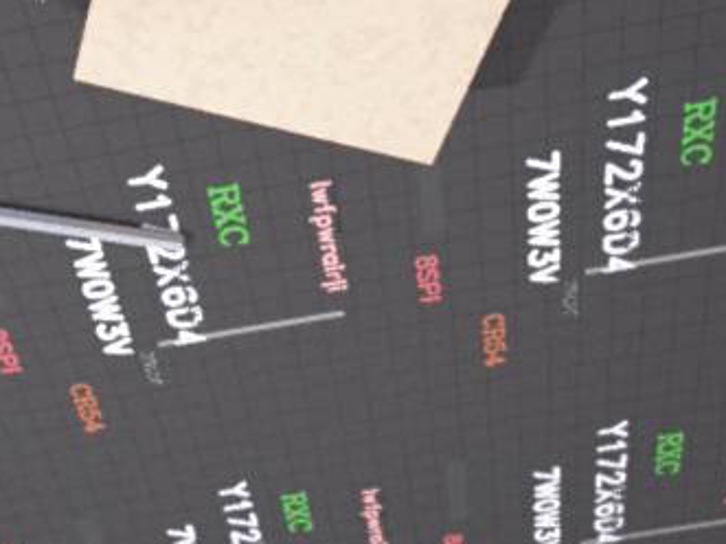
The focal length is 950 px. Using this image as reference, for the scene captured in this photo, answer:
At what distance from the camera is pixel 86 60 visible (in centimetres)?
23.7

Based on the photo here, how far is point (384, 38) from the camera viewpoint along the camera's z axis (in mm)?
247

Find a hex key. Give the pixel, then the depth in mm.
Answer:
[33, 222], 307 mm

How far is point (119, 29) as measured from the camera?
0.23 meters

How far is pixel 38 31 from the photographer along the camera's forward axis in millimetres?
272

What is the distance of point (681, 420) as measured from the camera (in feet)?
1.38

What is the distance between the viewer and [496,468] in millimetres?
425
